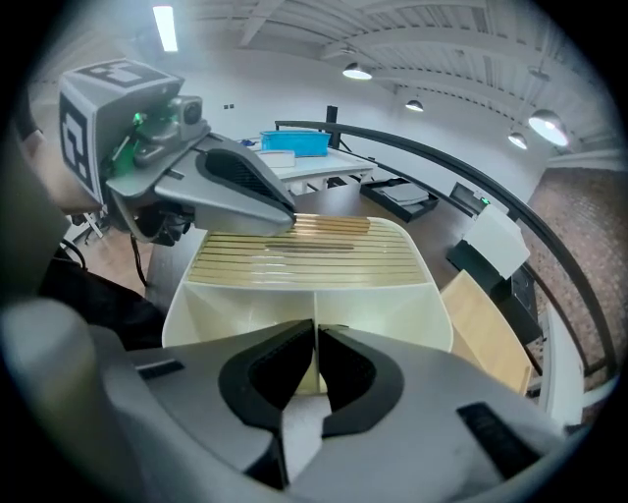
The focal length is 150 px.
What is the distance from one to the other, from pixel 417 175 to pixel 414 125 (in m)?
1.60

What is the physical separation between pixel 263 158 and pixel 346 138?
11.844 feet

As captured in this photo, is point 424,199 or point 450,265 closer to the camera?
point 450,265

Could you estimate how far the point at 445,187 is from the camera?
2.99 metres

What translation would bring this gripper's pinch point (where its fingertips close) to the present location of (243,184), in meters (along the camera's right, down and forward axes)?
(-0.055, -0.110, 0.009)

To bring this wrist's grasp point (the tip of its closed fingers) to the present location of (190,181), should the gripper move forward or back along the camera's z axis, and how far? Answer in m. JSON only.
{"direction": "back", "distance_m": 0.033}

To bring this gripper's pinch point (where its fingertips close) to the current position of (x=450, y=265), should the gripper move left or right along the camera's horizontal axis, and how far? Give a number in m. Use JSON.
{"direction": "right", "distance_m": 0.354}

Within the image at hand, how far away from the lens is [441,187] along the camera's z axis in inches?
121.33

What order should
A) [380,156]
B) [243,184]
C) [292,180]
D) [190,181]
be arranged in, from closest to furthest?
[190,181]
[243,184]
[292,180]
[380,156]

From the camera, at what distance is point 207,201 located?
3.03 inches

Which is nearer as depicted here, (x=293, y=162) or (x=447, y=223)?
(x=447, y=223)

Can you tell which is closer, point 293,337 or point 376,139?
point 293,337

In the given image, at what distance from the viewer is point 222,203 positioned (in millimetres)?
82

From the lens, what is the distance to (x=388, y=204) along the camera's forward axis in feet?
1.48

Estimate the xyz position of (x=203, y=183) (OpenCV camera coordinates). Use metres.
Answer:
(-0.073, -0.044, 0.079)

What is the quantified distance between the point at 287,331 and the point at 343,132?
143.9 centimetres

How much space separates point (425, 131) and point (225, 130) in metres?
5.19

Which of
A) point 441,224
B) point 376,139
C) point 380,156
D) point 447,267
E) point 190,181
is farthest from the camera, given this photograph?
point 380,156

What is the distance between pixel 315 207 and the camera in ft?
1.43

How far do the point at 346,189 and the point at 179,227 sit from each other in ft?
1.80

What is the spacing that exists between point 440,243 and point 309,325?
0.46m

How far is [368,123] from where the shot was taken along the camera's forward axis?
3.41 metres

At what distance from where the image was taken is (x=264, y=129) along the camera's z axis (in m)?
2.79

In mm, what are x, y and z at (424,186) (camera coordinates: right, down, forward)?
(683, -397, 760)

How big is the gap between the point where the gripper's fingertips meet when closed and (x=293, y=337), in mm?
28

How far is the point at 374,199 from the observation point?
0.49 meters

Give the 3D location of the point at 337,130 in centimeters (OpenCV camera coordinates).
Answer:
(19.3, -104.6, 108.3)
